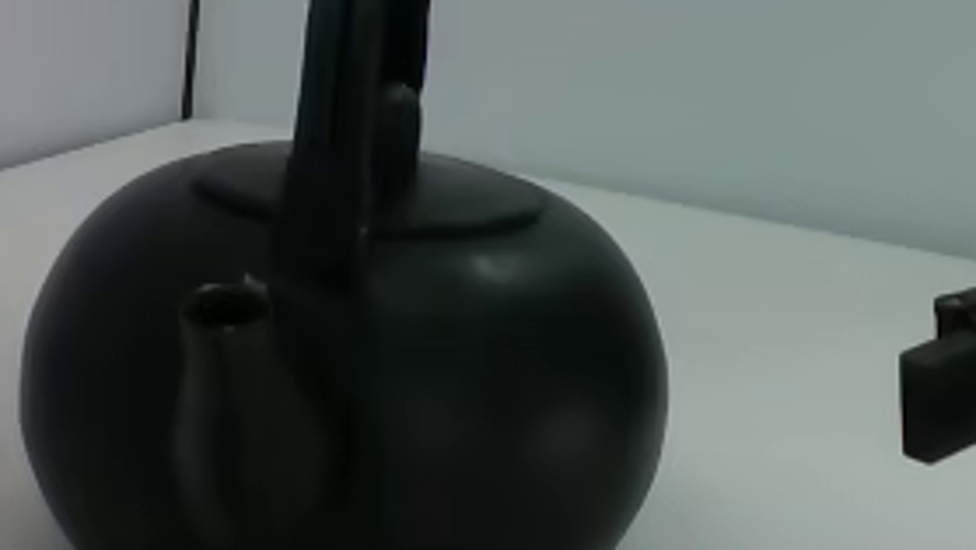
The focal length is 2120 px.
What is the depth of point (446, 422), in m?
0.399
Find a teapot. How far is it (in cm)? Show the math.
Location: (348, 397)
Edge pixels: (30, 462), (534, 186)
Apparent size = sqrt((534 - 30)**2 + (462 - 186)**2) = 575 px
True size ~ 11.5 cm
Depth = focal length * true size / apparent size = 2120 * 11.5 / 575 = 42.4 cm
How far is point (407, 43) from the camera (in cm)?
44.2
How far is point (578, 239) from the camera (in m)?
0.438
